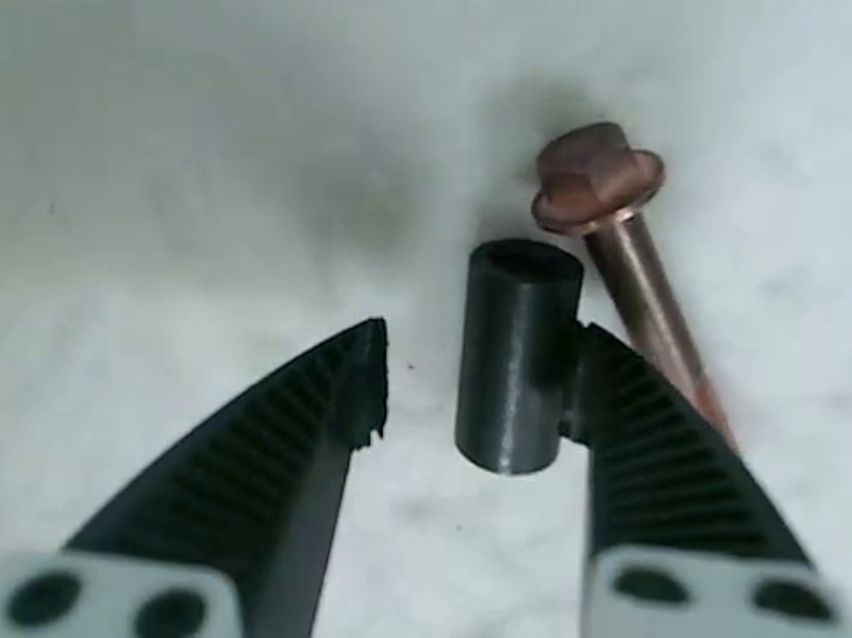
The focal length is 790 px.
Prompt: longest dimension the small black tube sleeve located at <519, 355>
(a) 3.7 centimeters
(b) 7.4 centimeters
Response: (a) 3.7 centimeters

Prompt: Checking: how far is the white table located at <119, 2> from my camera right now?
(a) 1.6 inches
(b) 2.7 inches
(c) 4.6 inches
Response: (c) 4.6 inches

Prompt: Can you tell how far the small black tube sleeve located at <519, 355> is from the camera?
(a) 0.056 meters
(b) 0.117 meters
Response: (b) 0.117 meters

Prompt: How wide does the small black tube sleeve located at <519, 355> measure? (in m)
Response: 0.018 meters.

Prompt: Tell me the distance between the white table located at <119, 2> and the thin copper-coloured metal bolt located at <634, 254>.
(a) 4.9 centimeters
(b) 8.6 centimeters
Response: (b) 8.6 centimeters

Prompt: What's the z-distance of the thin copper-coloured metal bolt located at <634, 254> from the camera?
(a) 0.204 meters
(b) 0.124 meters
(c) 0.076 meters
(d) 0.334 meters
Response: (b) 0.124 meters

